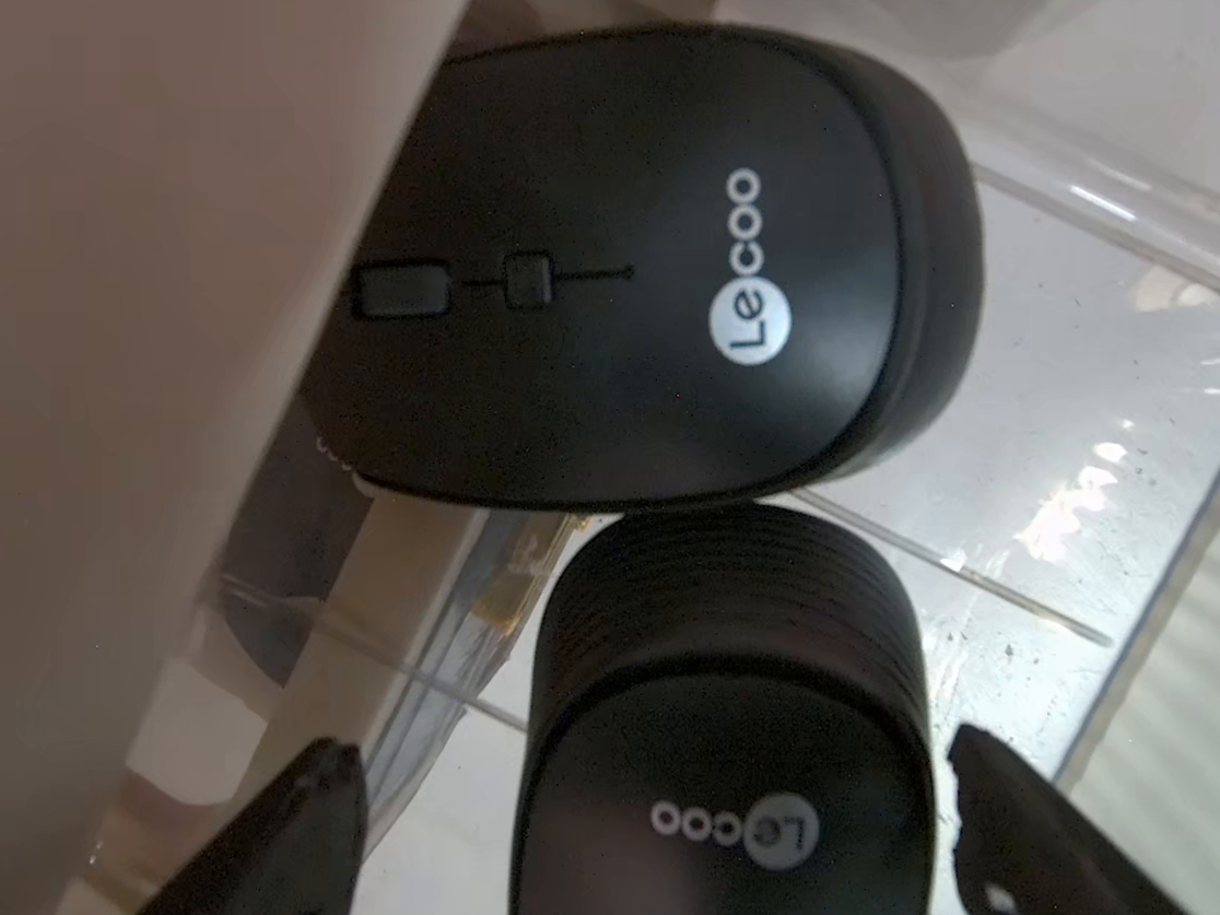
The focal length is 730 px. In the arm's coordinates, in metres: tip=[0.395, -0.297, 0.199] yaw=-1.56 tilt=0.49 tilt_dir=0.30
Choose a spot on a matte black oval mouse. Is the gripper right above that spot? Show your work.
Matte black oval mouse: pixel (663, 302)
Spot straight below the gripper: (648, 781)
Offset right in the image ≈ 0.003 m
Offset up in the image ≈ 0.058 m
Image right, in the arm's axes = (cos(yaw), sin(yaw)) = (cos(-1.56), sin(-1.56)) = (0.011, -1.000)
Image up, in the arm's axes = (-sin(yaw), cos(yaw)) = (1.000, 0.011)
Move = offset right · image right + offset up · image up = 0.003 · (0.011, -1.000) + 0.058 · (1.000, 0.011) = (0.058, -0.002) m
Goal = tip + move = (0.395, -0.297) + (0.058, -0.002) = (0.453, -0.299) m
Distance to move = √(0.058² + (-0.002)²) = 0.058 m
Lined up (within 0.02 m)? 0.058 ≥ 0.02, so no
